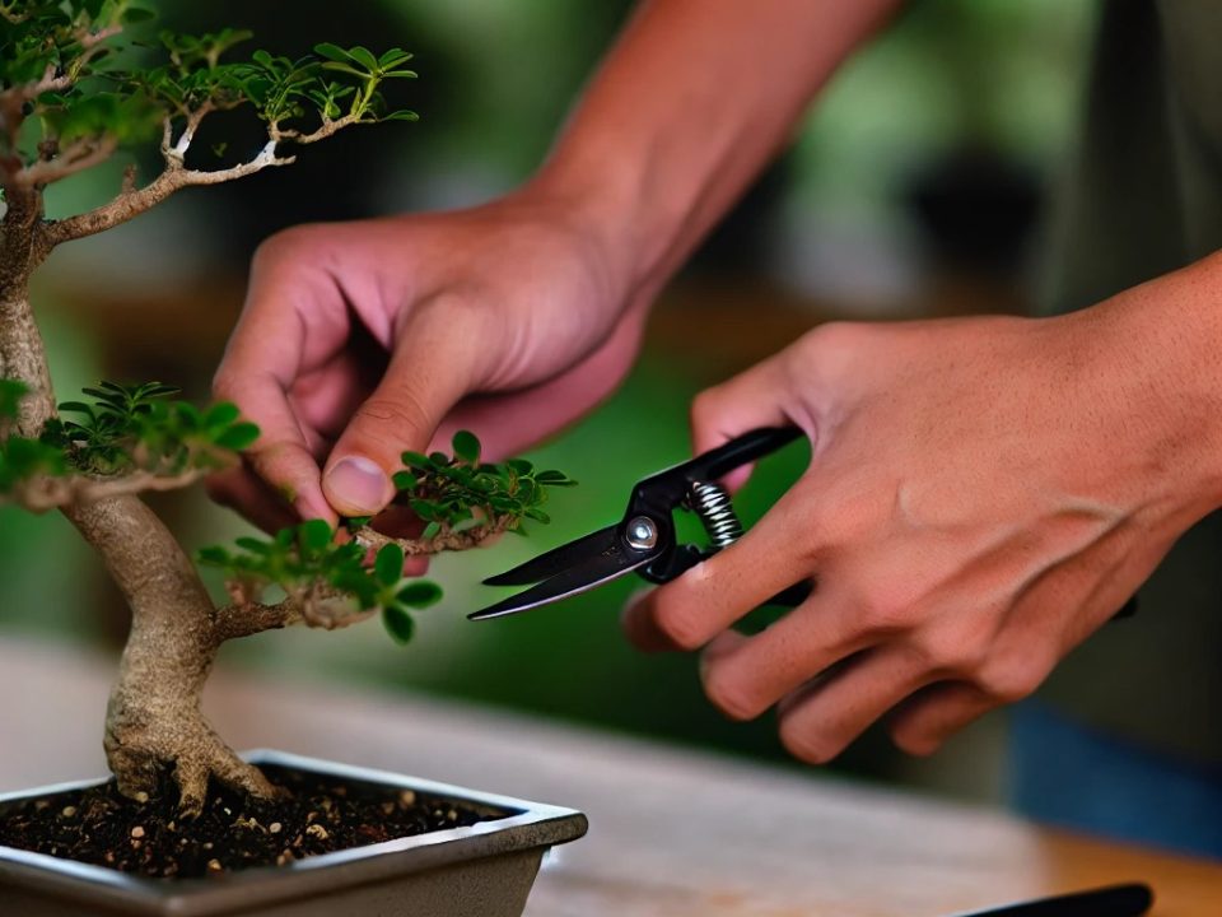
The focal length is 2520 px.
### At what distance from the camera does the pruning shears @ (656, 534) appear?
Approximately 0.742 m.

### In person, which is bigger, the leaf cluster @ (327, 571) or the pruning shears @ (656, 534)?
The pruning shears.

